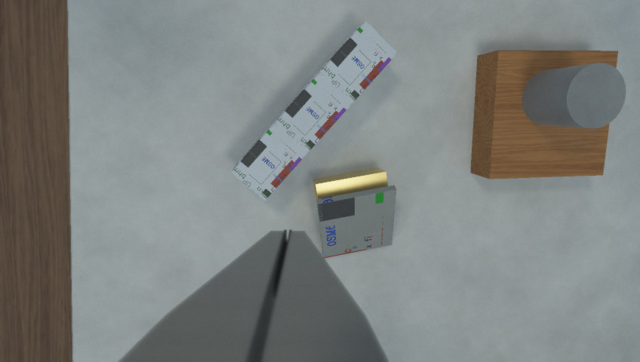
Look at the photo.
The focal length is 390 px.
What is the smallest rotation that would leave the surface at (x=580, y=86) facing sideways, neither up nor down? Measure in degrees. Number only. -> 90
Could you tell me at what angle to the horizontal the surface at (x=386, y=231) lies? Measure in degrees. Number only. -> 31
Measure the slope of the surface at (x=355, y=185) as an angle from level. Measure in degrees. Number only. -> 0
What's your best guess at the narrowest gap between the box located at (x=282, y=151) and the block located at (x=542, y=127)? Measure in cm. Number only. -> 9
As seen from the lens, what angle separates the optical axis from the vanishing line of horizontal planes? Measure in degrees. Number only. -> 78
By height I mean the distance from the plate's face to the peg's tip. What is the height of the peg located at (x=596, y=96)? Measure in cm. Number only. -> 5
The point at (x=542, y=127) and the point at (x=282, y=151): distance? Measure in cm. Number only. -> 23
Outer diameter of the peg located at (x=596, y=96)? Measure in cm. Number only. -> 5
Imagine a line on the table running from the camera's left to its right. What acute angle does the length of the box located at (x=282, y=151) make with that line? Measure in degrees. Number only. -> 48
